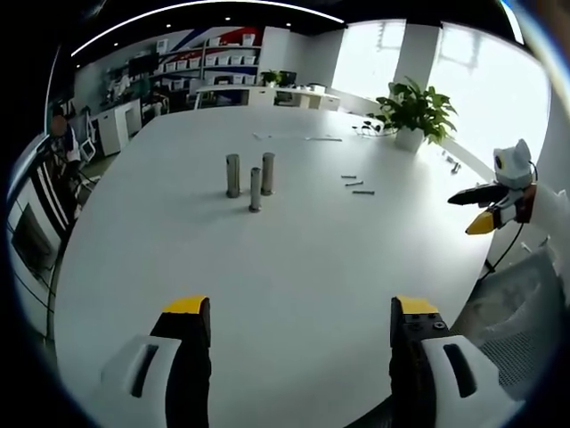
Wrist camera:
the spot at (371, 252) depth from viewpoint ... 0.240 meters.
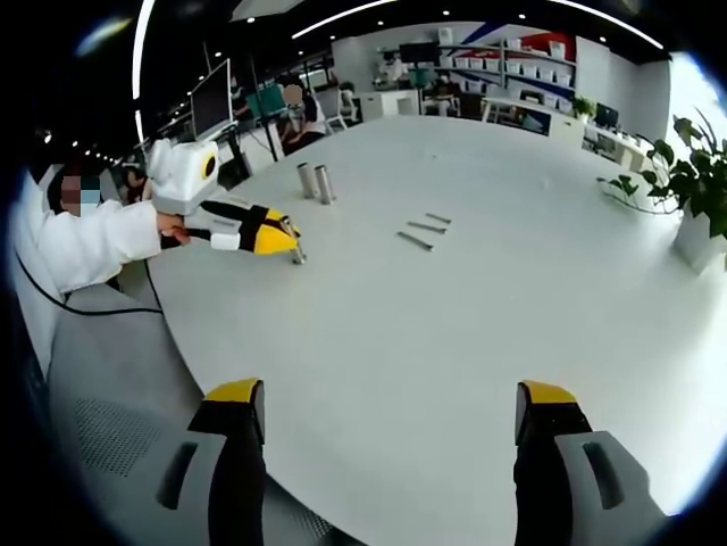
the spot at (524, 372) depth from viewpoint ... 0.158 meters.
